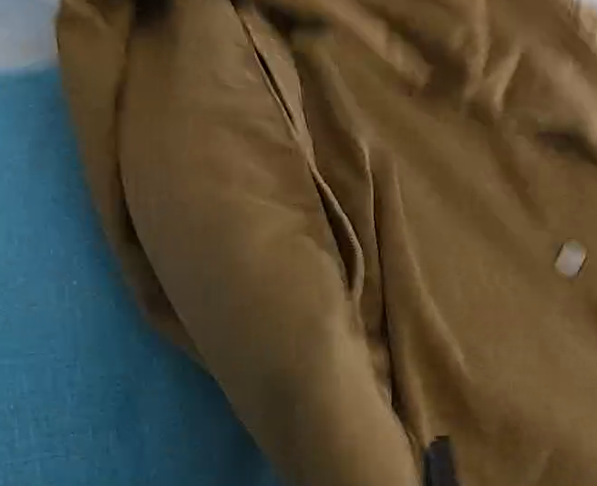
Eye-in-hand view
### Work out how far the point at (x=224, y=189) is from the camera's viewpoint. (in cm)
12.9 centimeters

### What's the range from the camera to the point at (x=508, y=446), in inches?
5.8 inches

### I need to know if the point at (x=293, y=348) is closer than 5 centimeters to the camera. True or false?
False

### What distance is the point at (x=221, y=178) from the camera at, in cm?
13.2 centimeters

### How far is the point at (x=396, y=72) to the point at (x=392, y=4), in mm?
40 millimeters

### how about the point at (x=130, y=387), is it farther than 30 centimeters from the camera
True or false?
False

